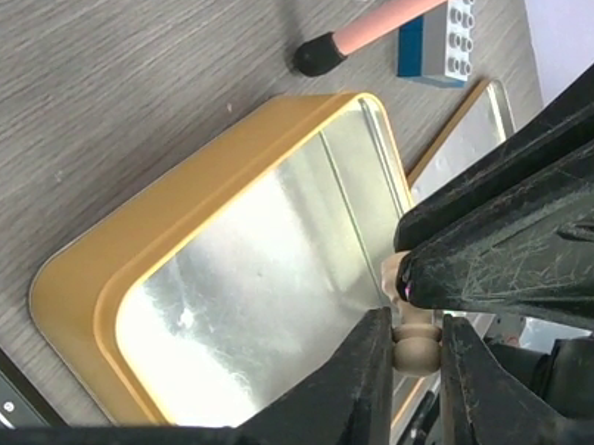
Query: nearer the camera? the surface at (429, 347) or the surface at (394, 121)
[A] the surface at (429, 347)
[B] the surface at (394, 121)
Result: A
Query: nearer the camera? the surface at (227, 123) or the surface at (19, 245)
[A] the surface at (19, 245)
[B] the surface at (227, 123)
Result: A
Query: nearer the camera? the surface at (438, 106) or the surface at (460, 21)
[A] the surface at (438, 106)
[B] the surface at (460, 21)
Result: B
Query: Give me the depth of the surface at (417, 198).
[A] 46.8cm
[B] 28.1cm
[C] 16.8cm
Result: A
